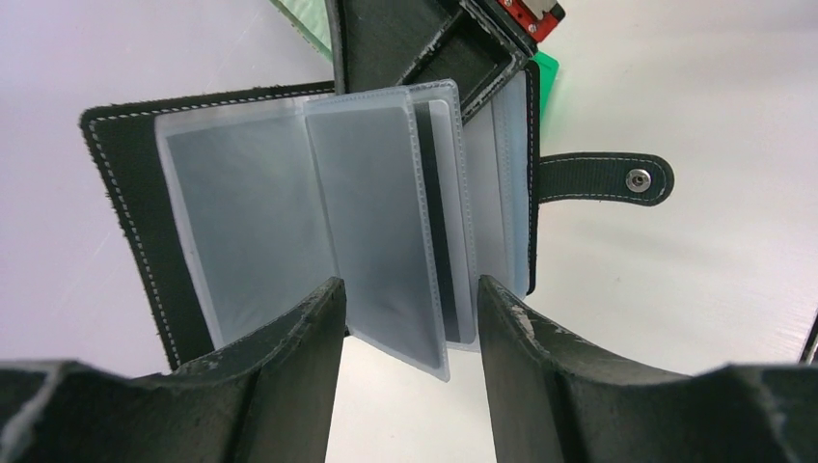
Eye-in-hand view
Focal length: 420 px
1. Give the horizontal offset in the image from the fingertips to the black leather @ (419,40). Reply in plain English.
Centering the tool tip on the black leather @ (419,40) calls for a sideways translation of 0.3 cm to the right.
2. Moving forward 2.7 cm along where it's aimed, does the hand stay short of the black leather @ (419,40)? True or false?
True.
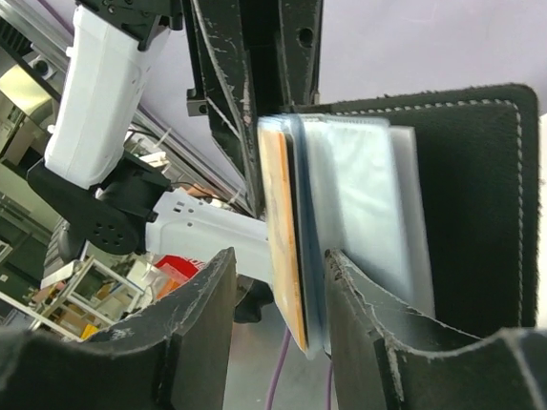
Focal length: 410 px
3. Give the horizontal offset in the image from the fingertips to the black leather @ (474,124). Reply in plain English.
Centering the tool tip on the black leather @ (474,124) calls for a sideways translation of 4.7 cm to the right.
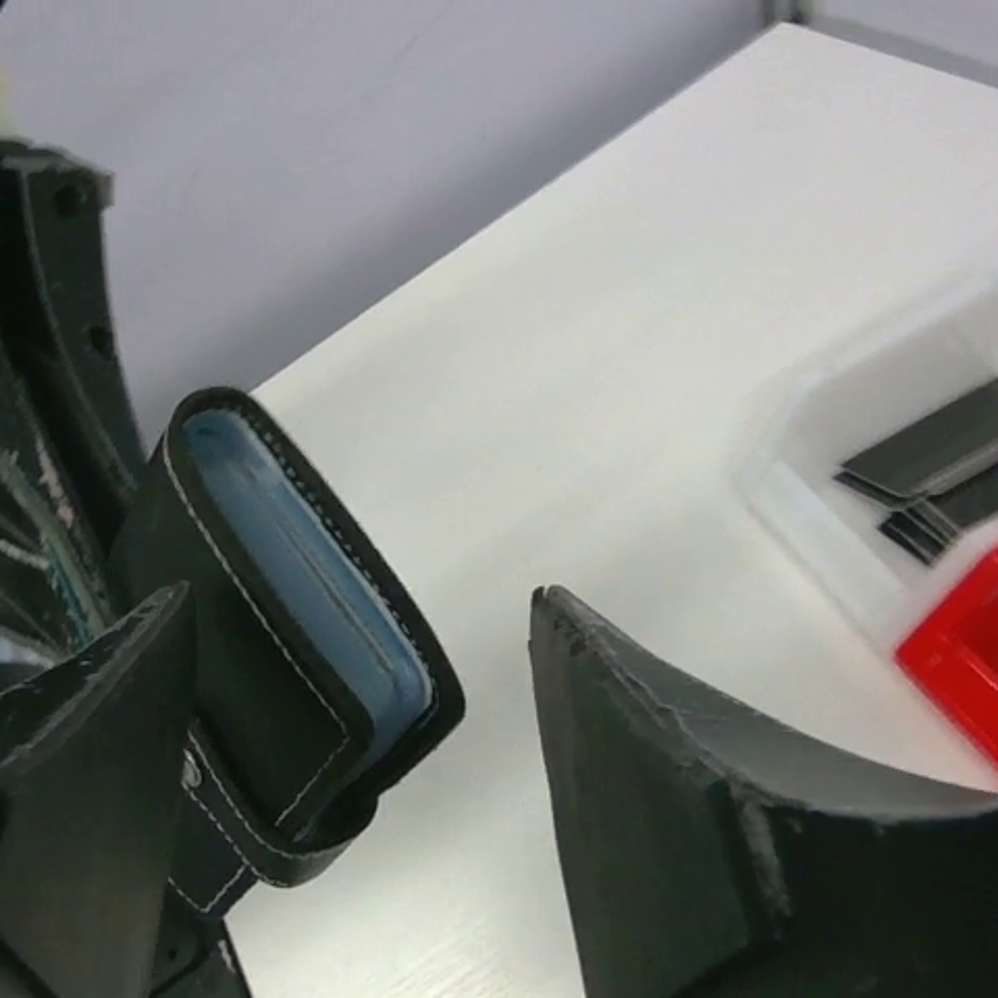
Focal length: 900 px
4. Give the horizontal offset in the image from the fingertips to the black card holder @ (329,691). Reply in plain English.
Centering the tool tip on the black card holder calls for a sideways translation of 0.5 cm to the left.
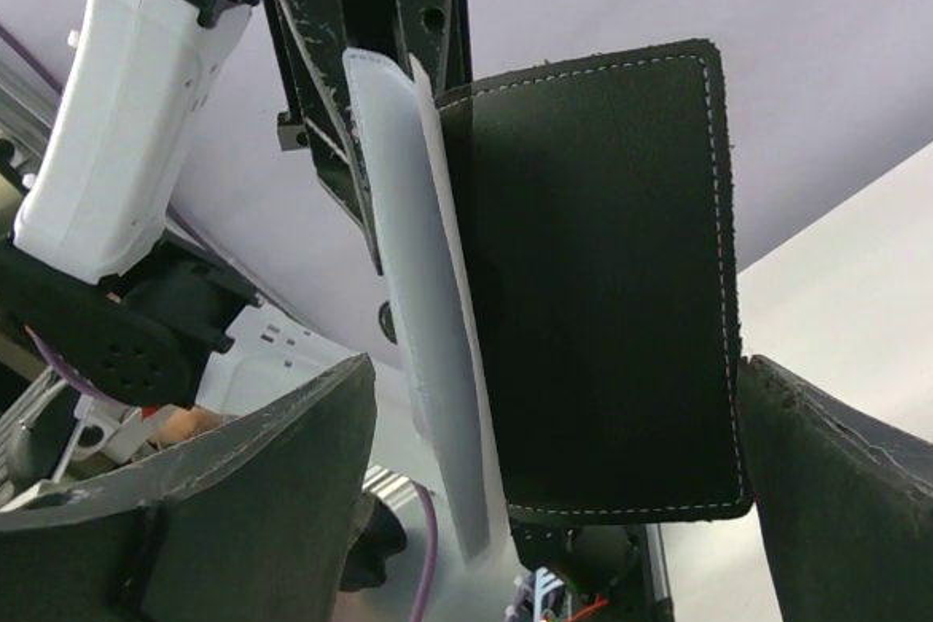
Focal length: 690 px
5. Give the horizontal offset in the image from the fingertips to the black leather @ (585,137). Reply in plain English.
Centering the tool tip on the black leather @ (585,137) calls for a sideways translation of 0.6 cm to the right.
